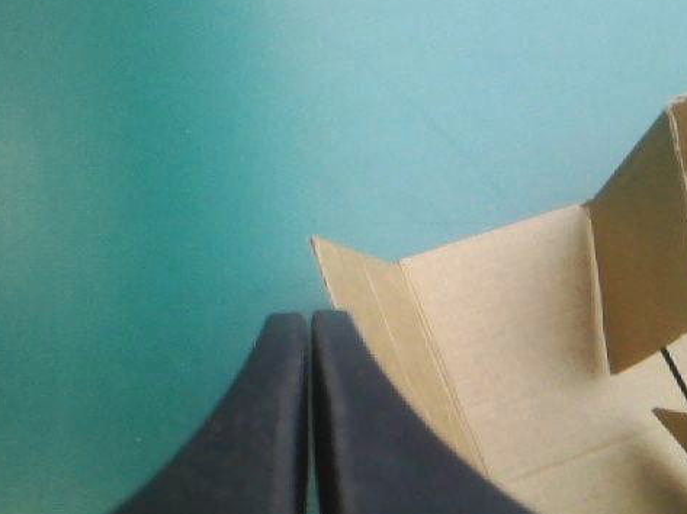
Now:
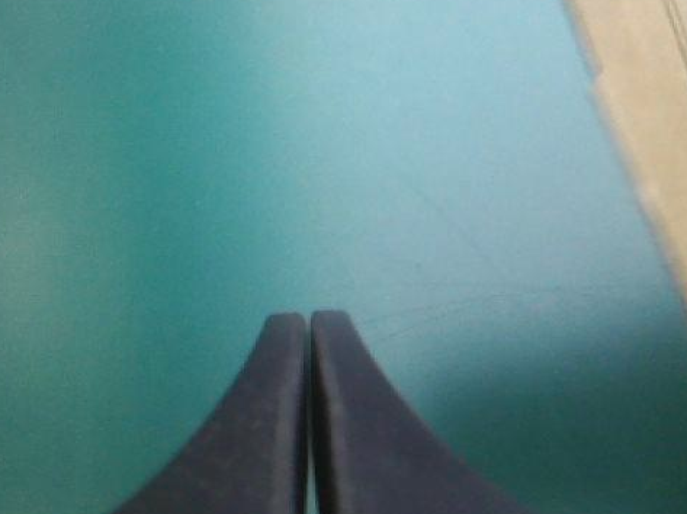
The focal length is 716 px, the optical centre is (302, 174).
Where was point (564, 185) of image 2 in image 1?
[587, 114]
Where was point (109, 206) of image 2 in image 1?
[90, 132]
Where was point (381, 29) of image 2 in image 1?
out of view
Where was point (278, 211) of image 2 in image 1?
[275, 139]
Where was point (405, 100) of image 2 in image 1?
[416, 20]
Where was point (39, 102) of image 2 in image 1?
[11, 16]
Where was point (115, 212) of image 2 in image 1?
[96, 139]
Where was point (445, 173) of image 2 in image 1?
[458, 100]
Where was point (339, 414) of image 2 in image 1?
on the gripper
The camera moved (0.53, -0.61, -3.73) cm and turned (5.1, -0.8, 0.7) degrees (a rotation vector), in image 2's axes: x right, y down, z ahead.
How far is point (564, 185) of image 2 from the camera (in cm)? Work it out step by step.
Match in image 1: (587, 114)
Lens distortion: small
With the camera's turn undone = (587, 114) rotated by (-5.1, 0.8, -0.7) degrees = (597, 174)
Parallax in x = 597 − 564 = 33 px
Pixels from centre = 597 − 302 = 295 px
Depth = (focal length × move right − pixels from centre × move ahead) / parallax = (716 × 0.53 − 295 × (-3.73)) / 33 = (379.48 − (-1100.35)) / 33 = 1479.83 / 33 = 44.8 cm
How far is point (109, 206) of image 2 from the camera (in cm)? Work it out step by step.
Match in image 1: (90, 132)
Lens distortion: small
With the camera's turn undone = (90, 132) rotated by (-5.1, 0.8, -0.7) degrees = (101, 198)
Parallax in x = 101 − 109 = -8 px, too small to triangulate
Estimated depth ≈ 45.1 cm
